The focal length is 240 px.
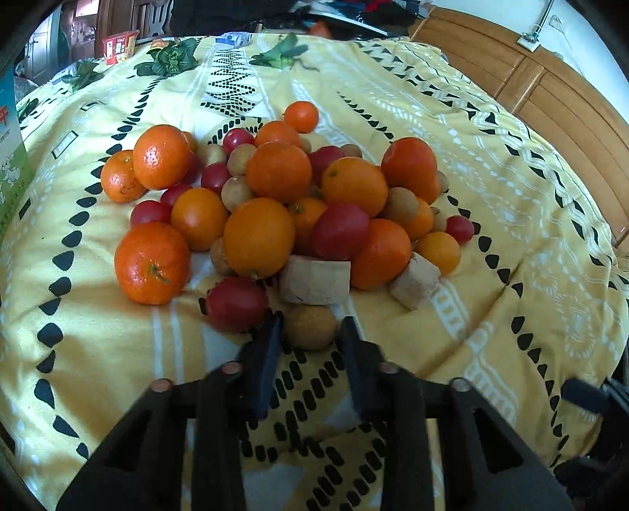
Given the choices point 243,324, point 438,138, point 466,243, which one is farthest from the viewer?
point 438,138

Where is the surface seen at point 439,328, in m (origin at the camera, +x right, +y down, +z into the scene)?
(0.078, 0.041, 0.133)

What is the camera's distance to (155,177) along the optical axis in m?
0.118

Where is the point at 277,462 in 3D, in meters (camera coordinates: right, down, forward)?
(-0.015, 0.082, 0.073)

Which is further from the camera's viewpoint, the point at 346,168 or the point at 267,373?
the point at 346,168

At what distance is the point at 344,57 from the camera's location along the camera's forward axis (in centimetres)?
58.4

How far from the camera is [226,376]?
0.071m

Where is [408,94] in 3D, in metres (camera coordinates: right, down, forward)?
(0.223, -0.396, 0.439)

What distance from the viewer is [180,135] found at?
11.8 centimetres

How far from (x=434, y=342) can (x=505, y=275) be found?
0.362ft

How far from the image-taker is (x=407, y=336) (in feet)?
0.413

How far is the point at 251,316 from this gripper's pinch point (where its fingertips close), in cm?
3.9

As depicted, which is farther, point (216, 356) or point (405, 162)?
point (405, 162)

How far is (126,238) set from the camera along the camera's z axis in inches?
3.61

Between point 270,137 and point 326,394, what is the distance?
0.163 m

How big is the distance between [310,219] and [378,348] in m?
0.071

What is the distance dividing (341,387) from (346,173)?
0.106m

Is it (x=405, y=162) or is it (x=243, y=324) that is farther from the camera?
(x=405, y=162)

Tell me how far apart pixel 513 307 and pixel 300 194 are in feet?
0.629

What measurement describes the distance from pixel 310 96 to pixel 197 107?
174 mm

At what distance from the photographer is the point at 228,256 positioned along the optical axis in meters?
0.103

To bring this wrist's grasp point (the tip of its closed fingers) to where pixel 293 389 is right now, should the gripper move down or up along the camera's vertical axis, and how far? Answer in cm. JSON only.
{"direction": "down", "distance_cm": 2.1}

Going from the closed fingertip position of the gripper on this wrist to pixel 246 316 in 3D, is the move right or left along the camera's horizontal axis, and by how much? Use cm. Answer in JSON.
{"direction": "left", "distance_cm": 3.0}

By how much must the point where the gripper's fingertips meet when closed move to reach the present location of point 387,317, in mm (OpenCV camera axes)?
(43, -3, 2)

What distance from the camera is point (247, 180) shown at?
118 millimetres

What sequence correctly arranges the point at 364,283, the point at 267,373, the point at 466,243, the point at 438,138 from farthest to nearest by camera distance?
the point at 438,138
the point at 466,243
the point at 364,283
the point at 267,373

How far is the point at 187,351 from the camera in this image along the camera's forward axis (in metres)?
0.091
